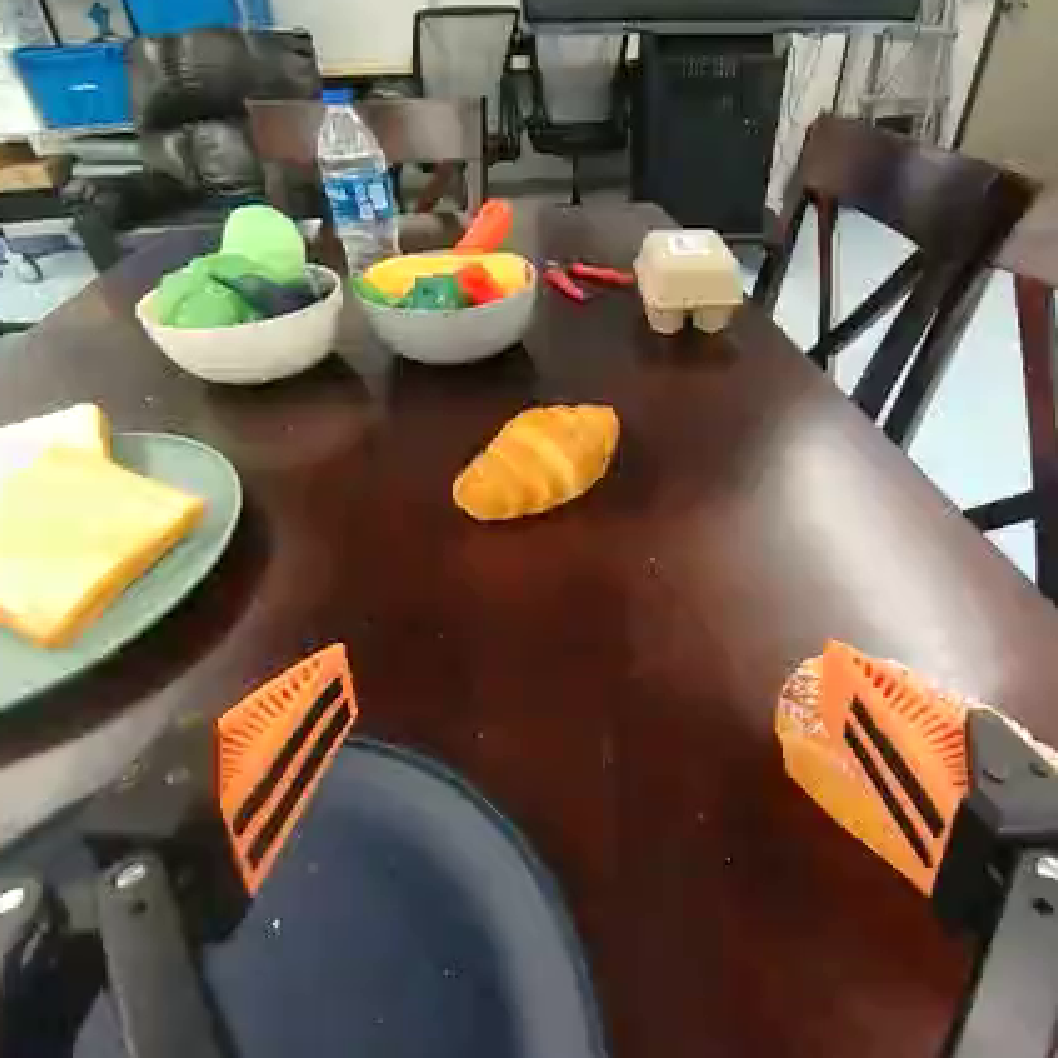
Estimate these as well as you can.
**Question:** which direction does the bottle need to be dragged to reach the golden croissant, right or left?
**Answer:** right

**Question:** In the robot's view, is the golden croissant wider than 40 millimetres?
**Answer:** yep

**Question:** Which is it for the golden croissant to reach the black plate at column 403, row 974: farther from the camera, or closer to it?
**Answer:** closer

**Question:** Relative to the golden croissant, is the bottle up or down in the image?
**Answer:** up

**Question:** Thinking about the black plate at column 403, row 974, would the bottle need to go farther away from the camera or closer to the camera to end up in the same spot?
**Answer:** closer

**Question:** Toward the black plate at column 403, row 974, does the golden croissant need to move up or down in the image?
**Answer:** down

